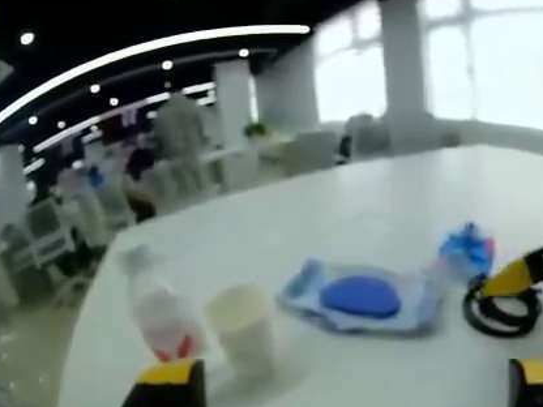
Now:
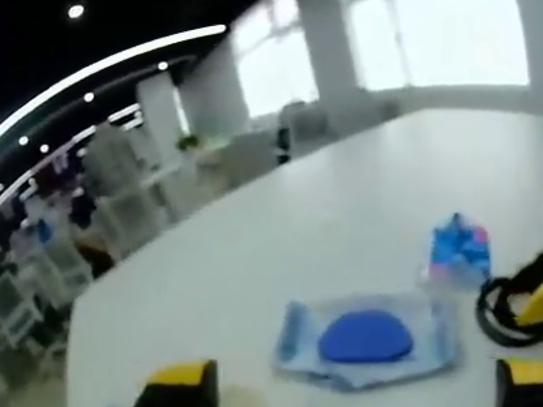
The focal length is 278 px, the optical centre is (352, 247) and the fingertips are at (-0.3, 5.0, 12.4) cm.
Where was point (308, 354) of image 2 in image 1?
[311, 297]
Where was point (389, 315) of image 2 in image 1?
[386, 283]
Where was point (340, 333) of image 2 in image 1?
[342, 288]
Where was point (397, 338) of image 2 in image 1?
[388, 301]
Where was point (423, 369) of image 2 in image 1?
[402, 327]
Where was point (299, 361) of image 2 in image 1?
[302, 301]
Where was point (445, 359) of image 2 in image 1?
[421, 320]
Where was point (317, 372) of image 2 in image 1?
[314, 310]
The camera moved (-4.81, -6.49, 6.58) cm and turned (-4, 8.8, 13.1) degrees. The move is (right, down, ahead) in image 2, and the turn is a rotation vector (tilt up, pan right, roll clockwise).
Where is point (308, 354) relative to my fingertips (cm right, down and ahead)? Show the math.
Match in image 1: (311, 297)
Lens distortion: too large to triangulate
Depth by eye ≈ 30.8 cm
Right of the camera ≈ -5.2 cm
Down from the camera ≈ 12.6 cm
Offset = (right, down, depth) - fingertips = (-5.2, 12.6, 30.8) - (-0.3, 5.0, 12.4) = (-4.9, 7.6, 18.4) cm
Between the fingers? no
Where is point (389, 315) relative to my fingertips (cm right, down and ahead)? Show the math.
Match in image 1: (386, 283)
Lens distortion: small
With the camera's turn undone = (386, 283) rotated by (4, -8.8, -13.1) degrees = (348, 260)
Shift in y = 260 - 315 = -55 px
Pixels from centre = 260 - 247 = 13 px
Depth = (focal length * move down - pixels from centre * move ahead) / shift = (278 * (-6.49) - 13 * 6.58) / (-55) = (-1804.22 - 85.54) / (-55) = -1889.76 / (-55) = 34.4 cm
Right of the camera ≈ 4.7 cm
Down from the camera ≈ 8.6 cm
Offset = (right, down, depth) - fingertips = (4.7, 8.6, 34.4) - (-0.3, 5.0, 12.4) = (5.0, 3.6, 22.0) cm
Between the fingers? no
